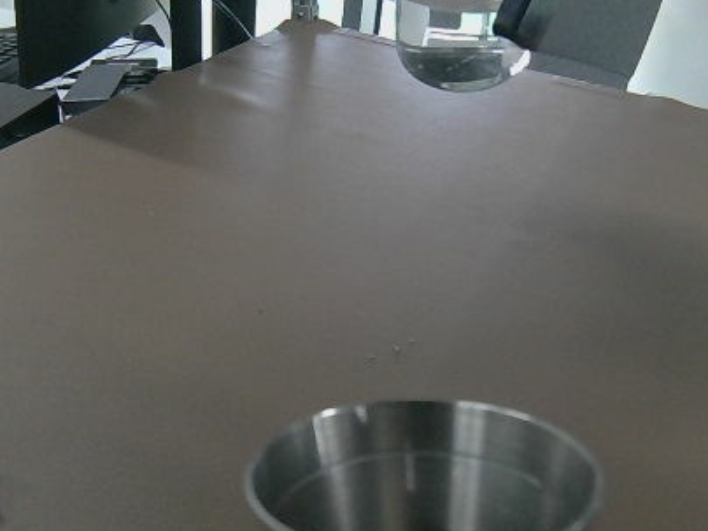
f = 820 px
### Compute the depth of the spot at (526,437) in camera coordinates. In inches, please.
5.0 inches.

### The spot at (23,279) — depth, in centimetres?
60.3 centimetres.

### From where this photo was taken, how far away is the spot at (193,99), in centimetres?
96.7 centimetres.

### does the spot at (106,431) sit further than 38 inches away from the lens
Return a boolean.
False

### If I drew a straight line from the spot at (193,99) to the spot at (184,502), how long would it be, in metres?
0.630 metres.

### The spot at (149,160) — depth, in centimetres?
80.6 centimetres.

